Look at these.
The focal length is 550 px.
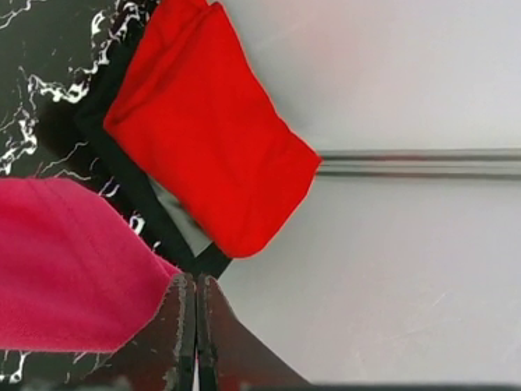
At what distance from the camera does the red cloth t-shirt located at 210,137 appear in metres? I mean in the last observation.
It's 0.547m away.
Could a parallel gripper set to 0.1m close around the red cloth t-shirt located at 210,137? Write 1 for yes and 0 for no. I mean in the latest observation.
0
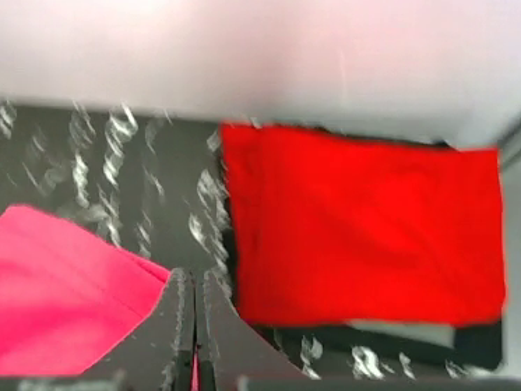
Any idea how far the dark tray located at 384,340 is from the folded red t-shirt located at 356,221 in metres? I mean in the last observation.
approx 0.120m
